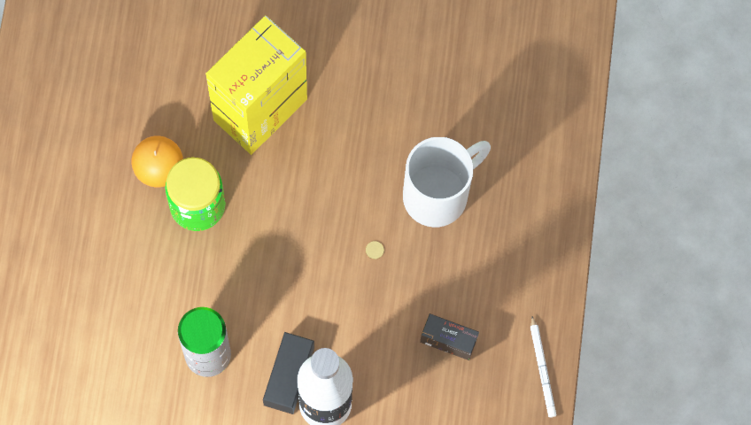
(1) I need to know if the box located at column 258, row 84 is closer than 5 m to the camera.
Solution: yes
(2) What distance is pixel column 305, row 344 from the camera at?
Solution: about 2.5 m
(3) What depth does the camera see the block located at column 287, row 373 at?
Solution: about 2.5 m
(4) So how far is the bottle located at column 325, row 389 from pixel column 300, row 113?
Solution: about 0.4 m
(5) Calculate the distance from the block located at column 287, row 373 to the box located at column 258, row 84.
Solution: about 0.3 m
(6) I'd like the distance from the camera to the mug located at column 440, row 180.
Solution: about 2.6 m
(7) I want to know how far the bottle located at column 325, row 389 is from the camera.
Solution: about 2.4 m
